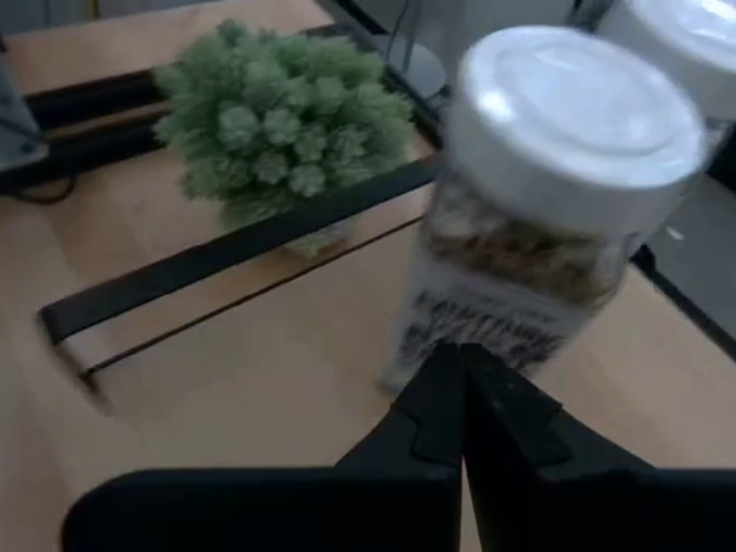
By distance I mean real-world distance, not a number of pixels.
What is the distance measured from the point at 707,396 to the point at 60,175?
16.33 inches

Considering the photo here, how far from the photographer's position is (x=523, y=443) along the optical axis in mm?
62

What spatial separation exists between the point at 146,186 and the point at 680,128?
37.9 cm

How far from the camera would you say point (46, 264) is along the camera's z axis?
343 millimetres

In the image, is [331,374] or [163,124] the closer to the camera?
[331,374]

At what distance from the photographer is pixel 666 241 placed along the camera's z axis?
1489 millimetres

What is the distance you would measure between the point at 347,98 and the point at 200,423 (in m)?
0.188

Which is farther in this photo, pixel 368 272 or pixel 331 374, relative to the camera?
pixel 368 272

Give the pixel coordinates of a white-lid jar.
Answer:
(555,230)

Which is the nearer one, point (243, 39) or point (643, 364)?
point (643, 364)

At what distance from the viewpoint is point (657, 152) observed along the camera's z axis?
80 millimetres

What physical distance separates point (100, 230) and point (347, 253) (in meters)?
0.246

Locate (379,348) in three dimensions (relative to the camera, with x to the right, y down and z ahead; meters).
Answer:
(0.004, 0.025, 0.172)

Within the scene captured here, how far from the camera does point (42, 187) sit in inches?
14.78

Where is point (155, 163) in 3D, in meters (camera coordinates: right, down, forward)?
(-0.164, -0.088, 0.403)

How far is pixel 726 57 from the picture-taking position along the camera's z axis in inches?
3.96

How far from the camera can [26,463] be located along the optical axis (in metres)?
0.275

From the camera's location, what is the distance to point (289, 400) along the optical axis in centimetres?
16.0
